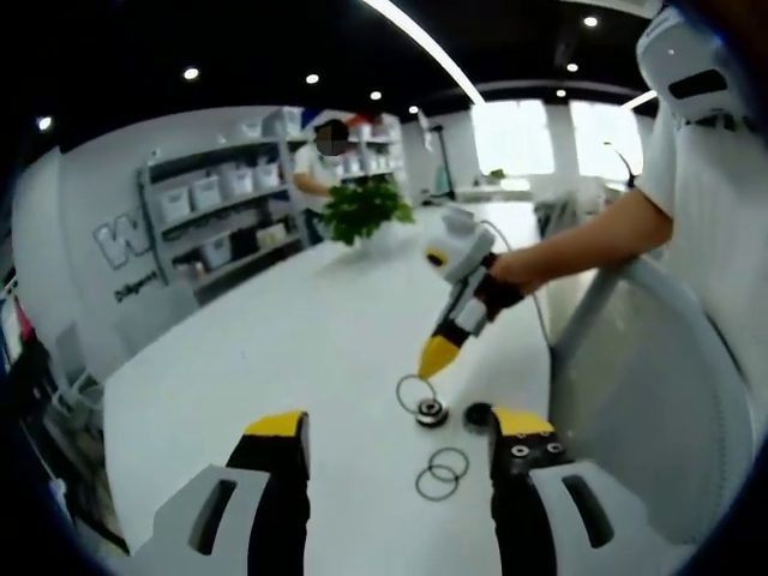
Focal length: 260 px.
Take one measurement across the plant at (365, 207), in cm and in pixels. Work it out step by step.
True span ≈ 29.0 cm
Edges: (324, 223), (398, 195)
Span in the image = √((398 - 324)² + (223 - 195)²) = 79 px
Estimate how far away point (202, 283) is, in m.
1.661
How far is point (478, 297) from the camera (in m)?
0.255
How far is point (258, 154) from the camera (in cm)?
217.6
